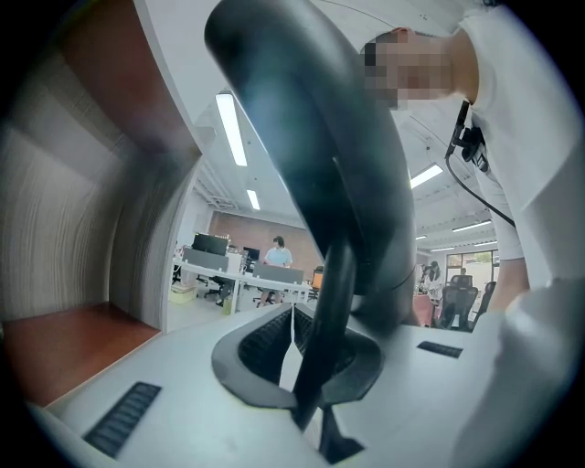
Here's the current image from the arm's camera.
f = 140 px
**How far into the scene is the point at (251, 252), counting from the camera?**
Approximately 397.6 centimetres.

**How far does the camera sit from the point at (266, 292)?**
Approximately 274.3 centimetres.

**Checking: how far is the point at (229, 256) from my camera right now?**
Approximately 212.0 centimetres.

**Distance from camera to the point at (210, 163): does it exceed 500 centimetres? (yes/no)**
No.

